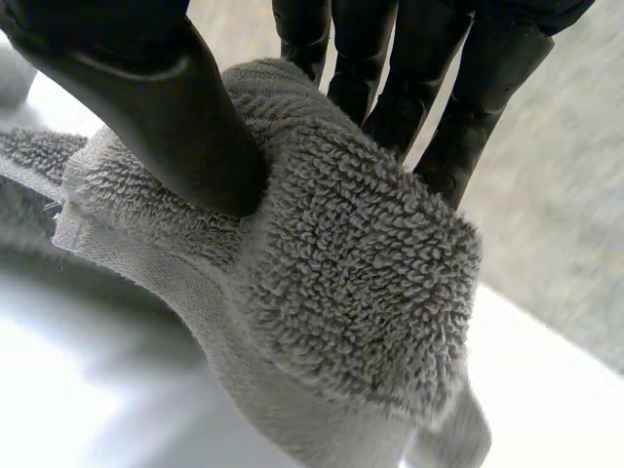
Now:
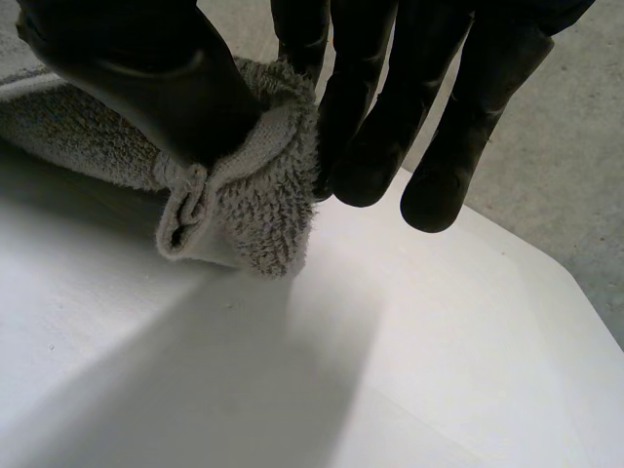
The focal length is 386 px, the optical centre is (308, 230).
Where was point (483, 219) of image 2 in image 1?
[588, 359]
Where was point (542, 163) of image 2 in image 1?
out of view
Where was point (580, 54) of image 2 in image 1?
out of view
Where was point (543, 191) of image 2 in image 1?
out of view
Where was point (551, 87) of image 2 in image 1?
out of view
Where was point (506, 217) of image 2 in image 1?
[615, 358]
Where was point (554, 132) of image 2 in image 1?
out of view
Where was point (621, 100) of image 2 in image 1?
out of view
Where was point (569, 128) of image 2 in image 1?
out of view
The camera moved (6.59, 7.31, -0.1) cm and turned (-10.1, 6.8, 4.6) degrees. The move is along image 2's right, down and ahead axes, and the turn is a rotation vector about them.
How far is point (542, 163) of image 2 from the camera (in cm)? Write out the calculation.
Same point in image 1: out of view, so can't triangulate
Estimated depth ≈ 61.8 cm
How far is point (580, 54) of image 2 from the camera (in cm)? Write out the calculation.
Same point in image 1: out of view, so can't triangulate
Estimated depth ≈ 55.7 cm
